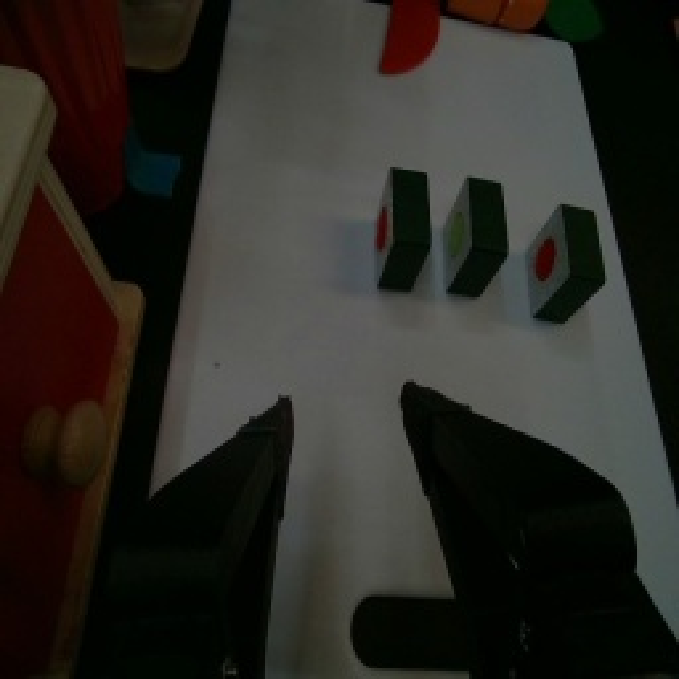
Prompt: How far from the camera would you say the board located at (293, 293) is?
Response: 197 mm

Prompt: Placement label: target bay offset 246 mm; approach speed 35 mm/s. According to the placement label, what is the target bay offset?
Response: 246 mm

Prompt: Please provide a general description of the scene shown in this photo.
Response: The photo shows a dimly lit work area in which a pair of dark gripper fingers extends over a white board. Three small dark green blocks, with pale faces bearing coloured dots, stand on the board. A wooden item with a red front and a round knob is on the left, and several colourful objects are near the top edge.

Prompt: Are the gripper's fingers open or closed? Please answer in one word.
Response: Open

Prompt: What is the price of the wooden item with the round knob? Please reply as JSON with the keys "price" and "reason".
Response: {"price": null, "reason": "The price cannot be determined from the photo."}

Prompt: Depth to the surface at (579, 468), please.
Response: 82 mm

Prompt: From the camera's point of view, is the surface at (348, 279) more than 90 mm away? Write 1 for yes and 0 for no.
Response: 1

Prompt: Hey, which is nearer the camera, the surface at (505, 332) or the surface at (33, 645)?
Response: the surface at (33, 645)

